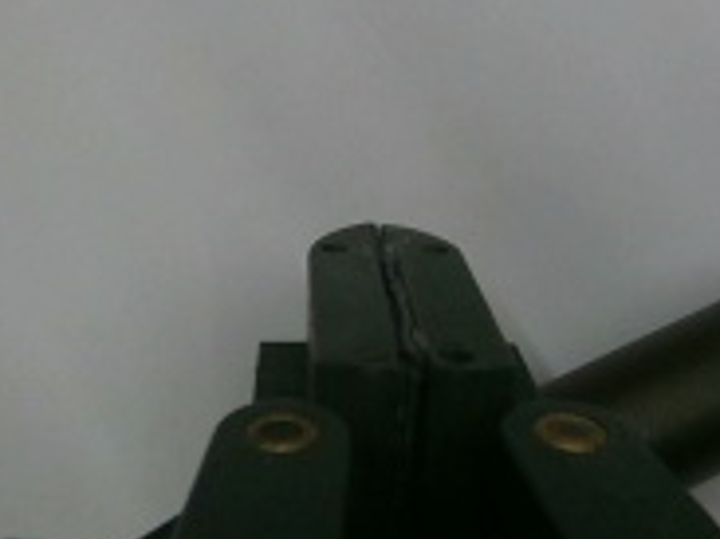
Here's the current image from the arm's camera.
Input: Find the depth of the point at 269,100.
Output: Somewhere near 13.2 cm.
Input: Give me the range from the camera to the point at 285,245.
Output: Depth: 12.6 cm.
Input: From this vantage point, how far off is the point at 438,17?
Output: Around 13.7 cm.
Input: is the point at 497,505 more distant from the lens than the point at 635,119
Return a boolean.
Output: False
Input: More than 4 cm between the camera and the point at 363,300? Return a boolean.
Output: True
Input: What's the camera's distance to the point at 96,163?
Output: 12.8 cm from the camera.
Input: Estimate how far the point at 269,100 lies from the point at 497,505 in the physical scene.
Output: Around 7.9 cm.
